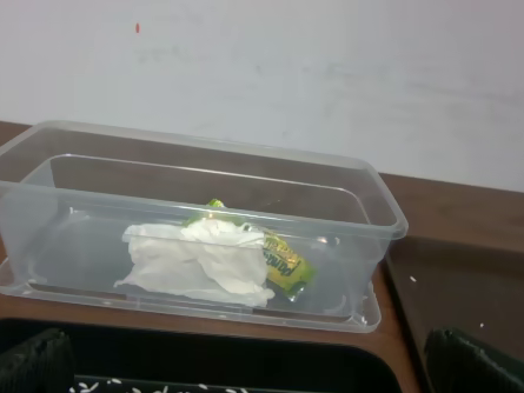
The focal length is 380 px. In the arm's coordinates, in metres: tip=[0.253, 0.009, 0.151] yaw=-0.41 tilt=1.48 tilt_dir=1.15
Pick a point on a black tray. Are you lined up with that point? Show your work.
Black tray: at (306, 380)
Spot straight below the gripper: below the image
Error right in the image ≈ 0.062 m
Error up in the image ≈ 0.102 m
Image right, in the arm's axes = (cos(yaw), sin(yaw)) = (cos(-0.41), sin(-0.41)) = (0.917, -0.399)
Image up, in the arm's axes = (-sin(yaw), cos(yaw)) = (0.399, 0.917)
Move = error right × image right + error up × image up = 0.062 × (0.917, -0.399) + 0.102 × (0.399, 0.917) = (0.098, 0.069) m
Target = tip + move = (0.253, 0.009) + (0.098, 0.069) = (0.351, 0.078) m
Length of the move = √(0.098² + 0.069²) = 0.120 m
Lined up (within 0.02 m)? 0.120 ≥ 0.02, so no
